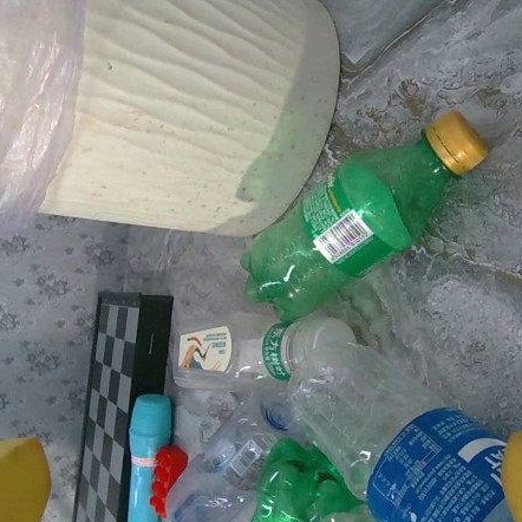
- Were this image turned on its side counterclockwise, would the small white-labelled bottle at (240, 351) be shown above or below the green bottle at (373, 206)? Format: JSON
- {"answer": "below"}
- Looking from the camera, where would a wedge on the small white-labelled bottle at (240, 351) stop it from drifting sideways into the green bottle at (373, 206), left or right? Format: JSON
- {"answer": "right"}
